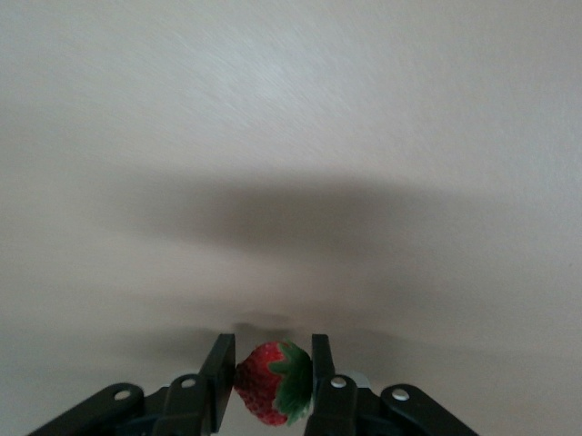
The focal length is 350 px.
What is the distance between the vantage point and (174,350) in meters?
0.171

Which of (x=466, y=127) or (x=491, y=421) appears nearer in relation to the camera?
(x=466, y=127)

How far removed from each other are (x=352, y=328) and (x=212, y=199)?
0.292 feet

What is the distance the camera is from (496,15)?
13.9 cm

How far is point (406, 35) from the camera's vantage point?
0.461ft

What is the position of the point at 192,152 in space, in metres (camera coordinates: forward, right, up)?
(0.151, -0.044, 0.030)

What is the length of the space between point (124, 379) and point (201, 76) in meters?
0.149

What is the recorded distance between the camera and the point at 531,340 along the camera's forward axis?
0.556 feet

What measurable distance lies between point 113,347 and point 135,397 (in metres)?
0.075

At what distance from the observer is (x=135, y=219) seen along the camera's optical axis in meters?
0.157

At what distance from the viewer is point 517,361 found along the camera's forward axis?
172 mm

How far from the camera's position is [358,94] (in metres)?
0.146

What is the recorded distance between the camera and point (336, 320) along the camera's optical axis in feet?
0.549

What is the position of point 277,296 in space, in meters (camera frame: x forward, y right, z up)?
(0.165, -0.008, -0.035)

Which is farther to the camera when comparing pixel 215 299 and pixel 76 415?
pixel 215 299

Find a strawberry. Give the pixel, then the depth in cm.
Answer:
[263, 386], 13.6 cm

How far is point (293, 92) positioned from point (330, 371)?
110mm
